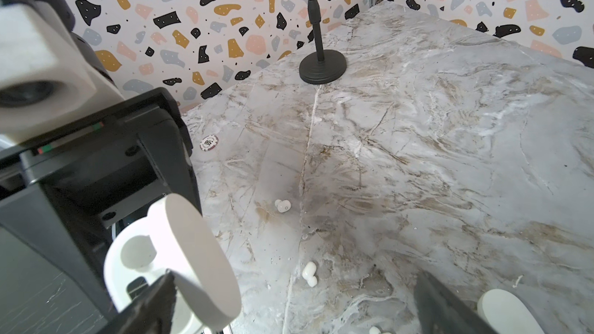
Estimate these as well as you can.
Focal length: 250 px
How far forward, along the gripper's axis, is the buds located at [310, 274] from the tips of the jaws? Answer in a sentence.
Measured along the approach axis, the fingertips are short of the buds located at [310, 274] by 15.1 cm.

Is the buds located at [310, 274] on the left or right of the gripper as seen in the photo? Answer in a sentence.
With respect to the fingers, the buds located at [310, 274] is located on the right.

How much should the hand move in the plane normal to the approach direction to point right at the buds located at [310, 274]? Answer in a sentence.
To line the gripper up with the buds located at [310, 274] in its own frame, it should move 2.2 cm to the right and 19.5 cm down.

